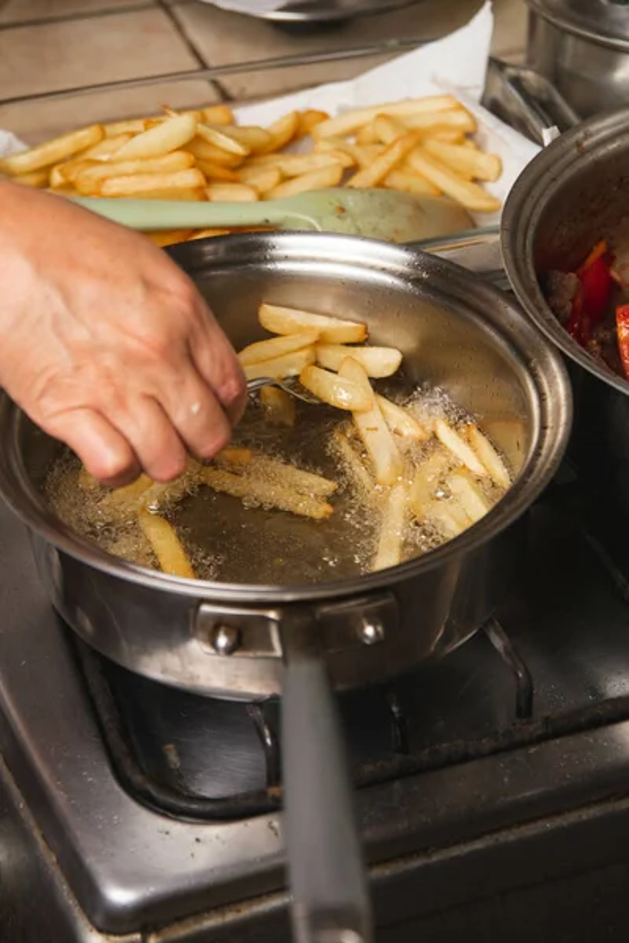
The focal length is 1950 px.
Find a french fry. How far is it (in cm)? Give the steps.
Position in the image: (387, 109)
Endpoints: (312, 131), (455, 98)
Size in pixels = √((455 − 312)² + (131 − 98)²) = 147 px
Actual size ≈ 8.1 cm
Distance = focal length × actual size / size in pixels = 1950 × 8.1 / 147 = 107.4 cm
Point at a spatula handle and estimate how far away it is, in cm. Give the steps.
Position in the image: (181, 212)
Endpoints: (74, 201), (282, 217)
Size in pixels = √((282 − 74)² + (217 − 201)²) = 209 px
Actual size ≈ 10.3 cm
Distance = focal length × actual size / size in pixels = 1950 × 10.3 / 209 = 96.1 cm
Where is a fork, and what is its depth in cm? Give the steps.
Position in the image: (283, 387)
Endpoints: (247, 381), (320, 399)
Size in pixels = √((320 − 247)² + (399 − 381)²) = 75 px
Actual size ≈ 3.3 cm
Distance = focal length × actual size / size in pixels = 1950 × 3.3 / 75 = 85.8 cm
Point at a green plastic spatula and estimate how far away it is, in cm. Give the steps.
Position in the image: (301, 212)
Endpoints: (74, 200), (470, 219)
Size in pixels = √((470 − 74)² + (219 − 200)²) = 396 px
Actual size ≈ 20.1 cm
Distance = focal length × actual size / size in pixels = 1950 × 20.1 / 396 = 99.0 cm
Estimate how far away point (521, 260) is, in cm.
80.9
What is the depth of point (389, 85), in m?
1.132
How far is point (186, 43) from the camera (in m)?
1.235
